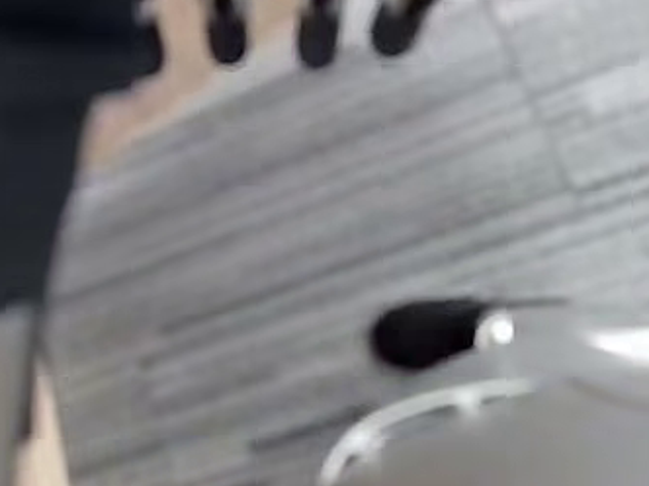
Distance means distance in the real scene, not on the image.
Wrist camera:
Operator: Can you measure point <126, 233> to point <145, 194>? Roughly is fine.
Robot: 5 cm.
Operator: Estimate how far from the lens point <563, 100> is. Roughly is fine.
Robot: 62 cm.
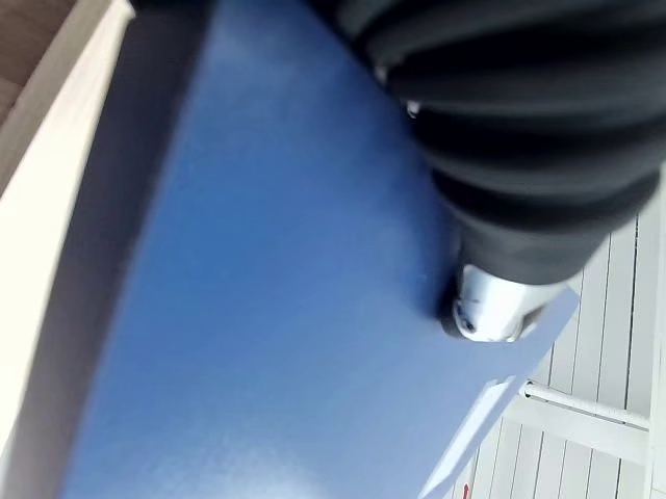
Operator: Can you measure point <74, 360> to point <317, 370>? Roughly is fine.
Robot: 4 cm.
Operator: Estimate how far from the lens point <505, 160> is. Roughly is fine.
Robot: 5 cm.
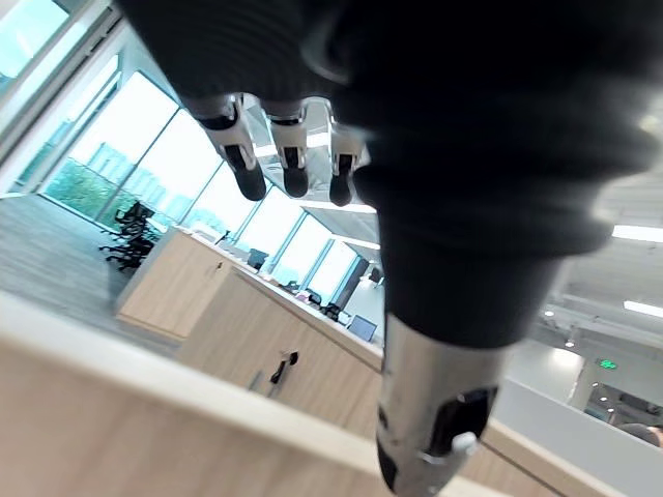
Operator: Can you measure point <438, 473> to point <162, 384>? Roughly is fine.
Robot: 6 cm.
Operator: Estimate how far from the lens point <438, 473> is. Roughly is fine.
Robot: 6 cm.
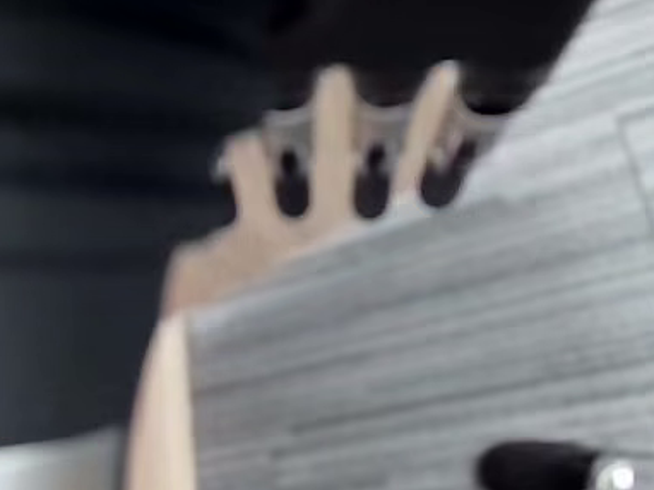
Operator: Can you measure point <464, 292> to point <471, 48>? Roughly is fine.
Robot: 57 cm.
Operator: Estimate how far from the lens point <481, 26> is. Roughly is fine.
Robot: 8 cm.
